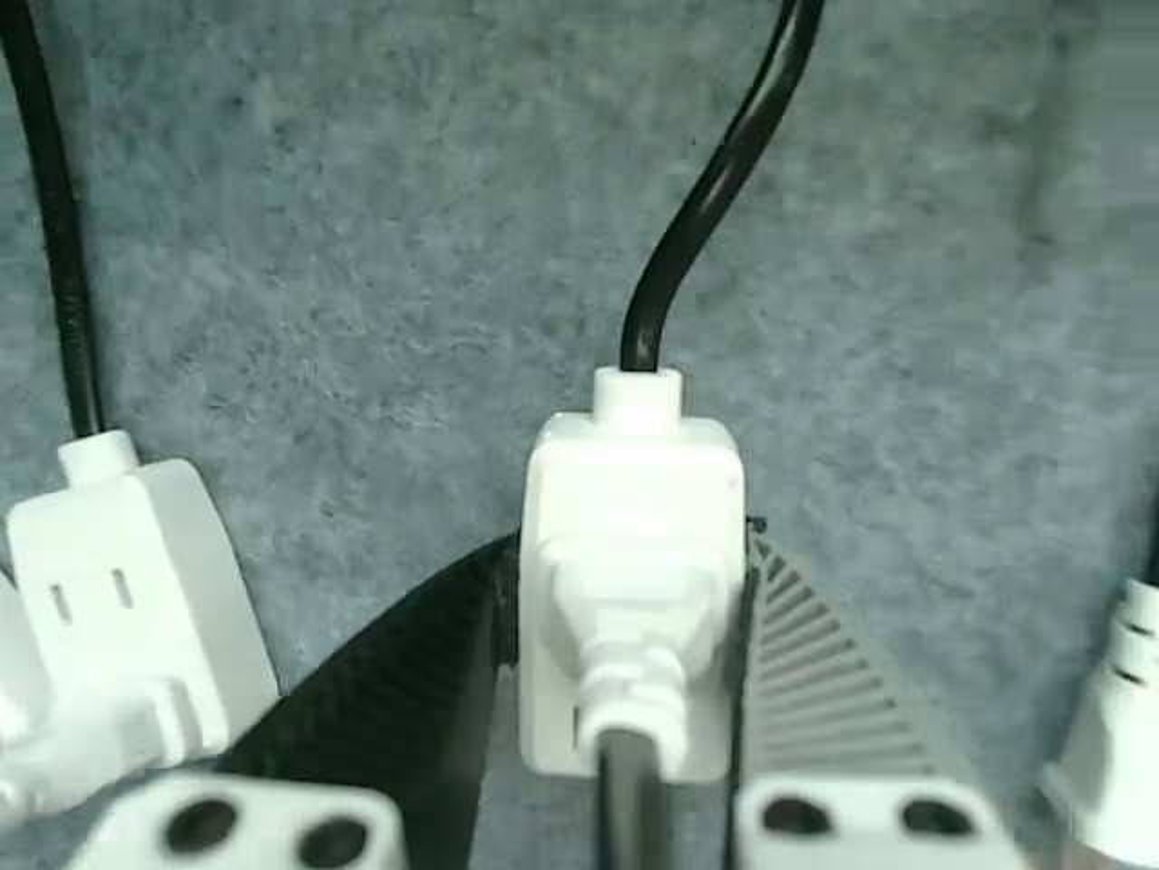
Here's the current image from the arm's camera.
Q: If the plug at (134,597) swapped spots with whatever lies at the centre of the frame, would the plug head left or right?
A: Right
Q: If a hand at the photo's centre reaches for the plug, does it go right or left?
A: Left
